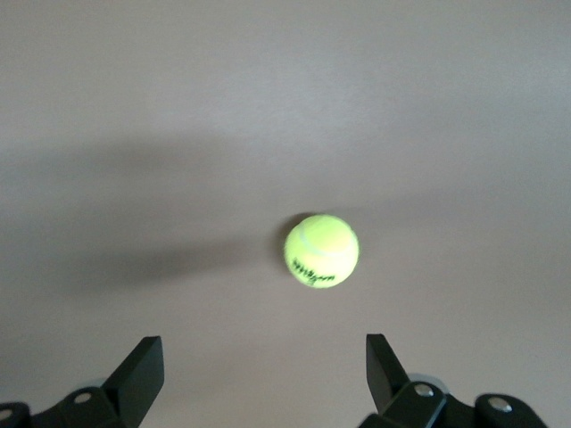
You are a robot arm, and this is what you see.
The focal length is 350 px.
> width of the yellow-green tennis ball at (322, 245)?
67 mm.
